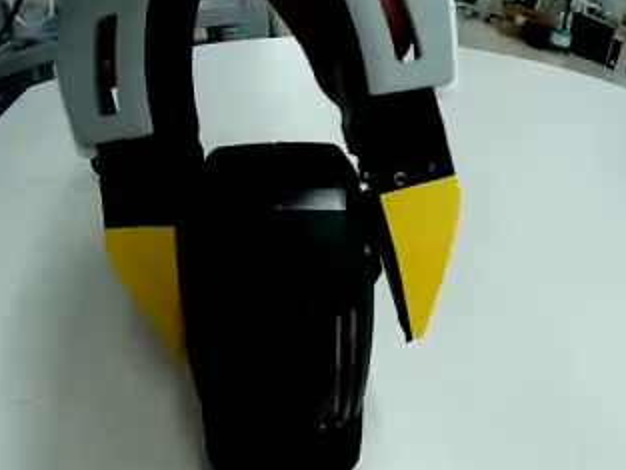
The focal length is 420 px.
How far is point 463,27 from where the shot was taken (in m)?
3.727

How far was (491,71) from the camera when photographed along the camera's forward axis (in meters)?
0.444

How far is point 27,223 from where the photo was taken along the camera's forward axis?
0.224 meters

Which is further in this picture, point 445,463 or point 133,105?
point 445,463

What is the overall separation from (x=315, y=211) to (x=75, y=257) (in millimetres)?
166

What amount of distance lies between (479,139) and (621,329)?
17.7 cm

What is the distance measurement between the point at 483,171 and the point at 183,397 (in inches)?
8.99

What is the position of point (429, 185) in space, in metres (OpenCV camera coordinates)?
(0.028, -0.013, 0.099)

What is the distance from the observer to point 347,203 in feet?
0.303

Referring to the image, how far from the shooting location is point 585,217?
24.0 centimetres

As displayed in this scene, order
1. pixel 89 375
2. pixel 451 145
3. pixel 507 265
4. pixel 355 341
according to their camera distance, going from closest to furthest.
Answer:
1. pixel 355 341
2. pixel 89 375
3. pixel 507 265
4. pixel 451 145

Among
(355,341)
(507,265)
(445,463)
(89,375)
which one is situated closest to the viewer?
(355,341)

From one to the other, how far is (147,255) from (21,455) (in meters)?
0.104

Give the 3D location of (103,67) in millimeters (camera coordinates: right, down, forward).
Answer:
(-51, -45, 92)

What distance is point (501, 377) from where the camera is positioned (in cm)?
15.2

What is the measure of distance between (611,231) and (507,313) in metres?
0.130

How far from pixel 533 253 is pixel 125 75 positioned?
0.206 m

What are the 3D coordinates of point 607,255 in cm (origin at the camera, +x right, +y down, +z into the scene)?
(17.8, 0.2, 21.4)

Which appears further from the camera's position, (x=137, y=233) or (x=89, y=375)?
(x=89, y=375)

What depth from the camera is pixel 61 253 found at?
20.2 cm

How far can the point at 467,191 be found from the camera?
24.7 centimetres

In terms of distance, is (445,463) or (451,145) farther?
(451,145)

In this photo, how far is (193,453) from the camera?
0.126 meters
